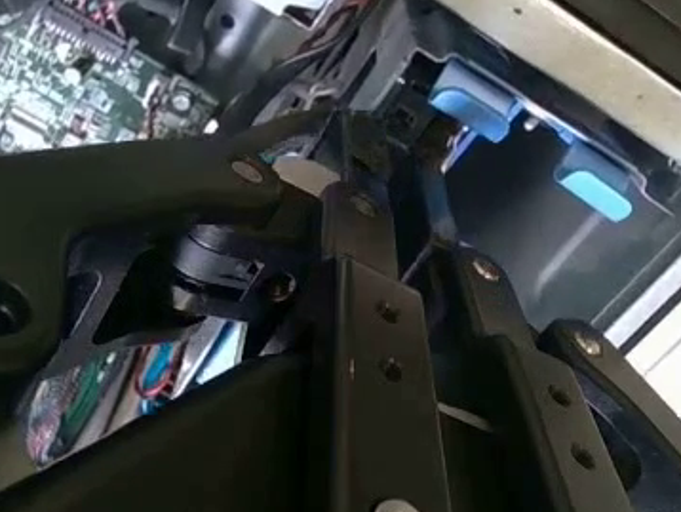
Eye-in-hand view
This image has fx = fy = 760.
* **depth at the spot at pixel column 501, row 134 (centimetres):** 15
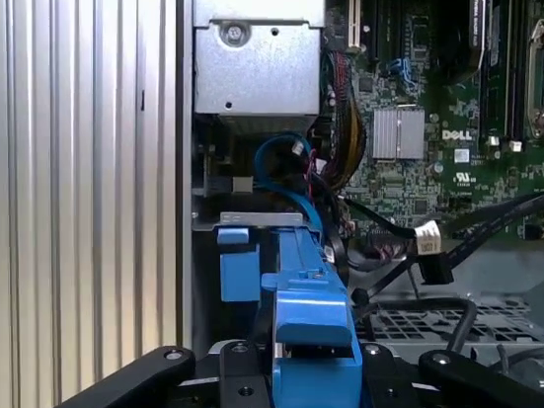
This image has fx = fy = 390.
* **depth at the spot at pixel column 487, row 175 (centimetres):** 34
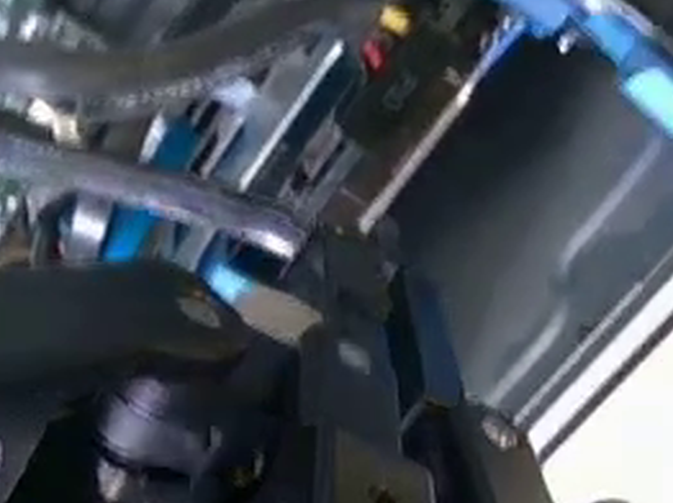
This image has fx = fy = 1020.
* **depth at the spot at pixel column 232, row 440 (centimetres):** 11
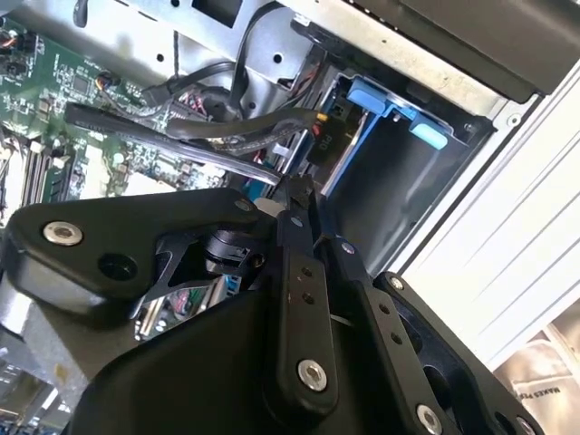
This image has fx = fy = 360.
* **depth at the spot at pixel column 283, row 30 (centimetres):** 19
